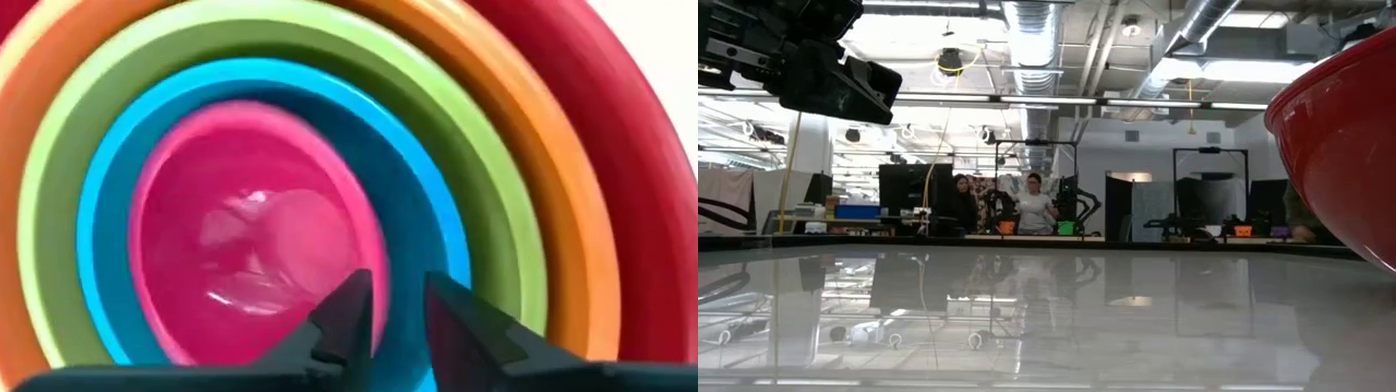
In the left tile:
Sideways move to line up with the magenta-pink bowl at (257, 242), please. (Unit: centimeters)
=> 4.9 centimeters left
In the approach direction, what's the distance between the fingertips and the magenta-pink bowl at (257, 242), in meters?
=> 0.046 meters
